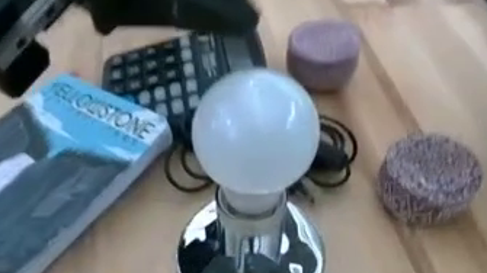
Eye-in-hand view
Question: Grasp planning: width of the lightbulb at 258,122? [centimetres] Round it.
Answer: The width of the lightbulb at 258,122 is 6cm.

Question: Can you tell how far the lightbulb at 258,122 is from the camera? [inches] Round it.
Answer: In this image, the depth of the lightbulb at 258,122 is roughly 8in.

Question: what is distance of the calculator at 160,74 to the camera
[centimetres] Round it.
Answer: The calculator at 160,74 appears at a camera distance of 42cm.

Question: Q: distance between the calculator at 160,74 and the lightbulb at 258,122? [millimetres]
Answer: The straight-line distance between the calculator at 160,74 and the lightbulb at 258,122 is 240mm.

